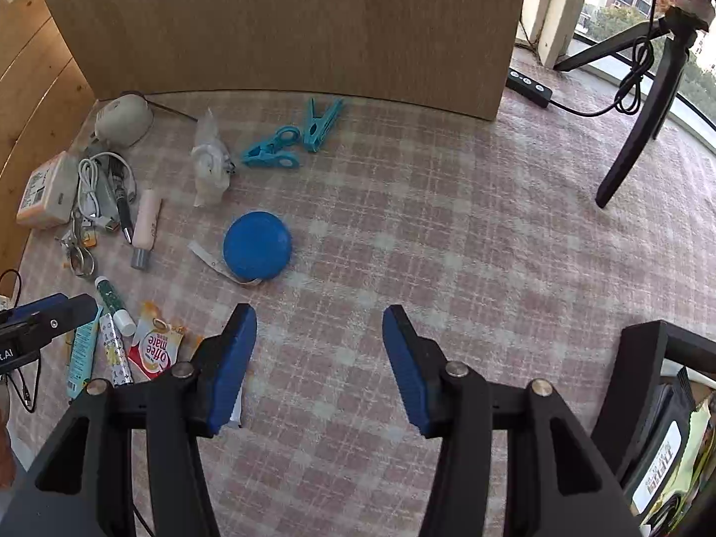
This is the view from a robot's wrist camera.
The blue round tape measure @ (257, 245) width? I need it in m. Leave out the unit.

0.050

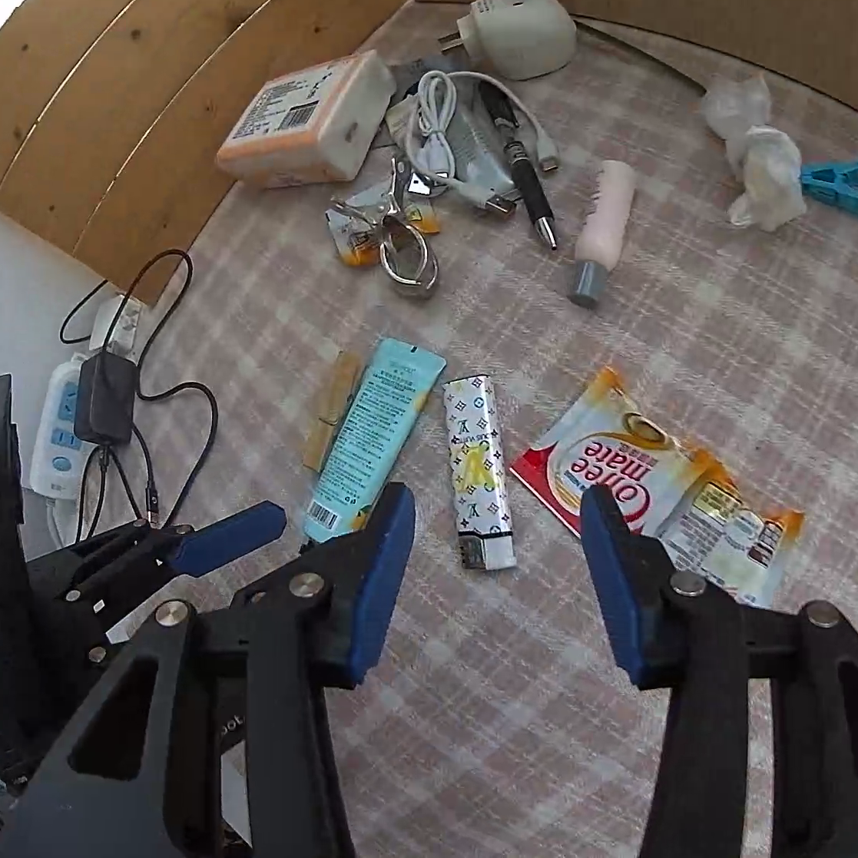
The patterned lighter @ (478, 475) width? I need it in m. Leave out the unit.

0.023

